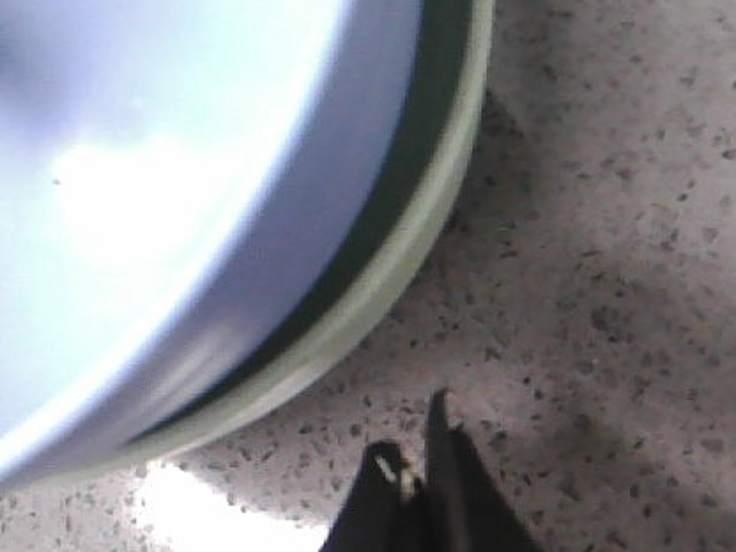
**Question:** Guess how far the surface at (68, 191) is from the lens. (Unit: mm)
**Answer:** 179 mm

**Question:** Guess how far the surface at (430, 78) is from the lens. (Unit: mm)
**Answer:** 124 mm

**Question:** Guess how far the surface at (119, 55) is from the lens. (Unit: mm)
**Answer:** 182 mm

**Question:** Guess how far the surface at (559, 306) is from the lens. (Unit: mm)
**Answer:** 160 mm

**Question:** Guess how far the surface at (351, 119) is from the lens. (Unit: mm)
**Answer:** 97 mm

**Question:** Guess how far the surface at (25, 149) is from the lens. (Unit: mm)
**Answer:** 180 mm

